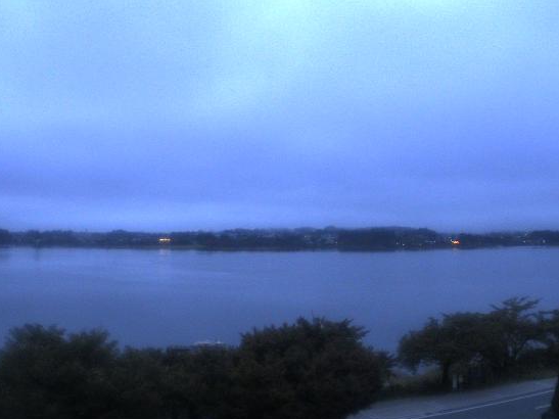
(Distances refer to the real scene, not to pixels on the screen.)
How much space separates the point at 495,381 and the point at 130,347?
1872 centimetres

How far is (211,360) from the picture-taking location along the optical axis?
1359cm

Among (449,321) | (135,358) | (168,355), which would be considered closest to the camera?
(135,358)

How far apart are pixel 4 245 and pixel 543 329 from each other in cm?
2197

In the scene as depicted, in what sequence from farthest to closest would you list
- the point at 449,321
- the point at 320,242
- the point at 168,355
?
1. the point at 320,242
2. the point at 449,321
3. the point at 168,355

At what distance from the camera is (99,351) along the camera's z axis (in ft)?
39.5

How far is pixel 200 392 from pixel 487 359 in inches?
727

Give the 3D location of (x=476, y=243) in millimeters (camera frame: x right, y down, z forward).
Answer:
(11417, 1985, 42143)

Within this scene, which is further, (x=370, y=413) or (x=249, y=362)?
(x=370, y=413)

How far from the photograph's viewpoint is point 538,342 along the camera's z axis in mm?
31166

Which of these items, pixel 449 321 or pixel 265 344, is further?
pixel 449 321

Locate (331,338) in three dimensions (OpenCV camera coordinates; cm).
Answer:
(97, 242, 1362)

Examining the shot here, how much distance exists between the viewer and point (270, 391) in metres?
12.3

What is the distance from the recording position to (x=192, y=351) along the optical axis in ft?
50.0

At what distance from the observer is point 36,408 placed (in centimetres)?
1112

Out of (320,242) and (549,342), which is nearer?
(549,342)

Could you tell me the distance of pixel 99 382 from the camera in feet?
37.0

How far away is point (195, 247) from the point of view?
34357mm

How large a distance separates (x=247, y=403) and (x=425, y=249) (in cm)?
2913

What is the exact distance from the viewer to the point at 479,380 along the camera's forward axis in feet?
90.8

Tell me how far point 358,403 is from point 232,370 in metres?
2.29

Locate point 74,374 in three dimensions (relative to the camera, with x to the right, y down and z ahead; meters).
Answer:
(-3.17, 2.55, 11.31)

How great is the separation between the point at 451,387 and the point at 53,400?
18957 mm
